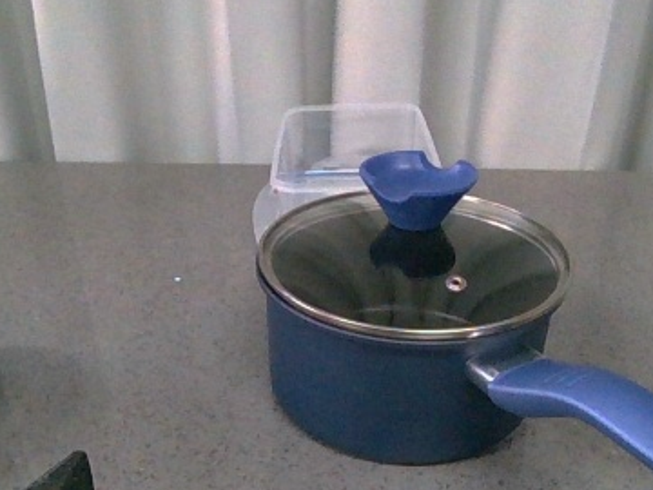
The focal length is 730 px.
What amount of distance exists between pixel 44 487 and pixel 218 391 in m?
0.34

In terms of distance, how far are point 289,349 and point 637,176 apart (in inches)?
20.78

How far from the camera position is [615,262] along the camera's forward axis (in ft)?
1.91

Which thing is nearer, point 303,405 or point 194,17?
point 303,405

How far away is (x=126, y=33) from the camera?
748mm

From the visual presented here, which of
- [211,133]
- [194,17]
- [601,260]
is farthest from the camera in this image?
[211,133]

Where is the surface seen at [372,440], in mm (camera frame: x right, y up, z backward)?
(23, -99, -358)

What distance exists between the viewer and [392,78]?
738 millimetres

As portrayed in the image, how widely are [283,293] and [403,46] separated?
43.9 cm

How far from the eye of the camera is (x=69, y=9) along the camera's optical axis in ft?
2.37

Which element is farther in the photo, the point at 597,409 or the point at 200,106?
the point at 200,106

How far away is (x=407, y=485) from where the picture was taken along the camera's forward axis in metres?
0.35

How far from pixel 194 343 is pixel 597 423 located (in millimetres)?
280

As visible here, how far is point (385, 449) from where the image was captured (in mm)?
360

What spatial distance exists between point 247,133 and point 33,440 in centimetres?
45.5

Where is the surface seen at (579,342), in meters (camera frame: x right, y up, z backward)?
(0.167, -0.064, -0.474)

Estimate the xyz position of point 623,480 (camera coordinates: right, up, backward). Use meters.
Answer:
(0.150, -0.119, -0.357)

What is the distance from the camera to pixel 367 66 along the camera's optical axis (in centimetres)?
73.4

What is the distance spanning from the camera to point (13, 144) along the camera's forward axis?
2.603 feet

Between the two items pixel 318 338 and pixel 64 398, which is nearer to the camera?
pixel 318 338

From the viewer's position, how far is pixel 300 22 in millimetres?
729

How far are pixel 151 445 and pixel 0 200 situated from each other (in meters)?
0.41

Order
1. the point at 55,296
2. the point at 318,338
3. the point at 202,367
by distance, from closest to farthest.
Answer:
the point at 318,338 → the point at 202,367 → the point at 55,296
